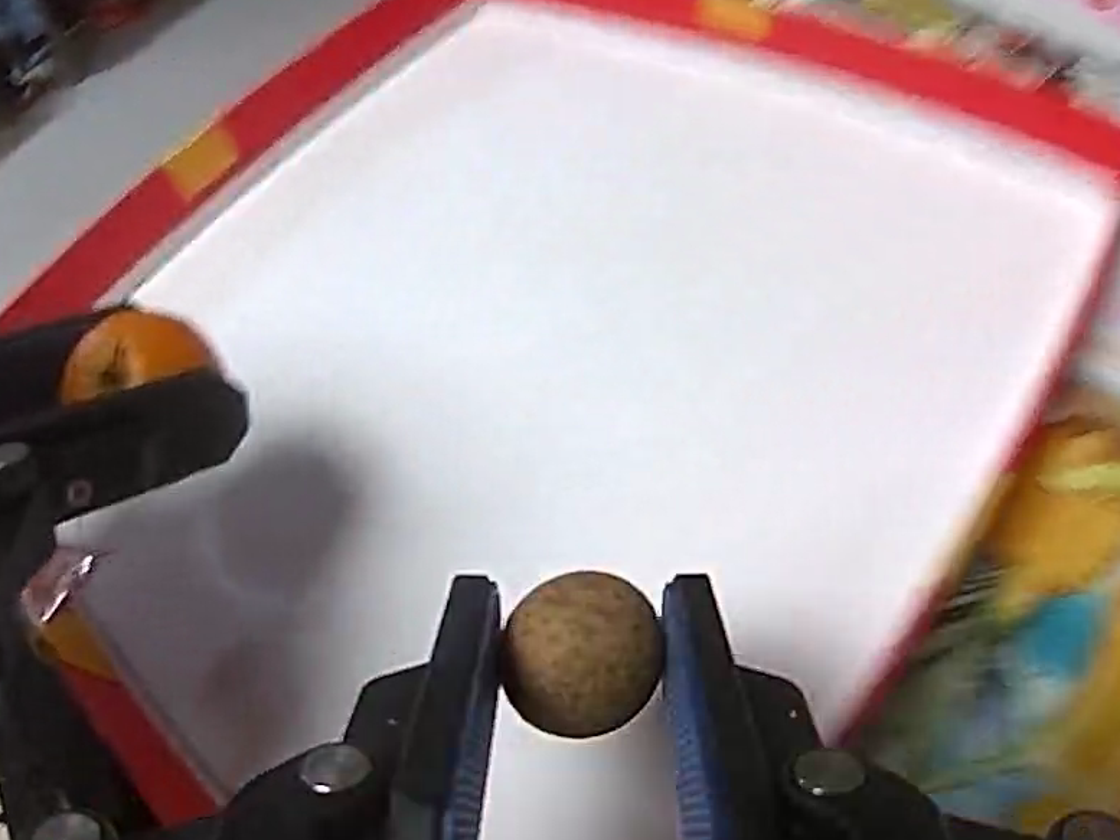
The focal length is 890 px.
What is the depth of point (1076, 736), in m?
0.133
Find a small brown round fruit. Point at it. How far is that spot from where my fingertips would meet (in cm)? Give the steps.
Where the fingertips would meet: pixel (579, 629), depth ≈ 12.9 cm
Small brown round fruit: pixel (580, 640), depth ≈ 11.3 cm
Ahead = object depth - fingertip depth = 11.3 - 12.9 = -1.6 cm
Right of the fingertips ≈ 0.0 cm
Down from the fingertips ≈ -0.3 cm
Total distance = sqrt(ahead^2 + right^2 + down^2) = sqrt((-1.6)^2 + 0.0^2 + (-0.3)^2) = 1.6 cm
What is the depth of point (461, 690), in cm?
9.3
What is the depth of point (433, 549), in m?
0.184
